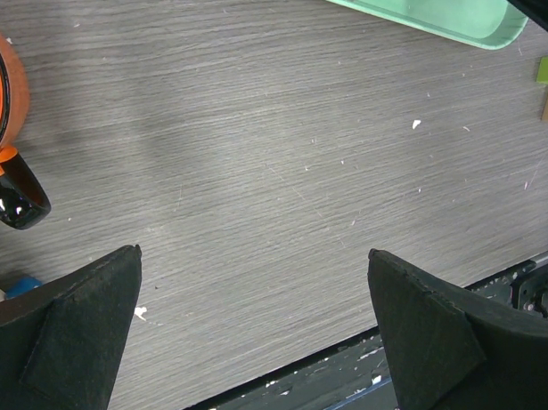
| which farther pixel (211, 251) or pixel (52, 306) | pixel (211, 251) |
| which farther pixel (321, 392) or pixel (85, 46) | pixel (321, 392) |
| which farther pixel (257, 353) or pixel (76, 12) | pixel (257, 353) |
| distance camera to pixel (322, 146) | 311 millimetres |
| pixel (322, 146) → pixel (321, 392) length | 239 millimetres |
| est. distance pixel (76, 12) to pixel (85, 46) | 19 millimetres |
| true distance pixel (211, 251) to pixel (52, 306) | 207 millimetres |
